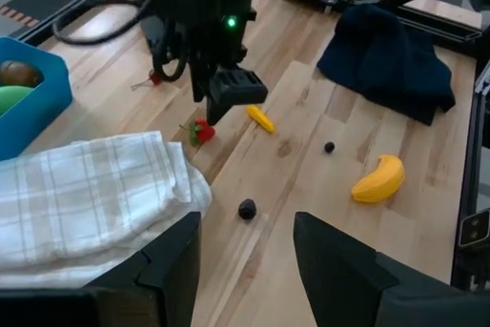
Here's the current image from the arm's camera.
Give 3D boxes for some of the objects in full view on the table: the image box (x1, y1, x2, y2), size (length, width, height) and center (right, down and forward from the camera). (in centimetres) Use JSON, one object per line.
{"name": "yellow toy banana", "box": [351, 154, 405, 203], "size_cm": [8.7, 4.2, 3.5], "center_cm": [18.5, 2.5, 43.3]}

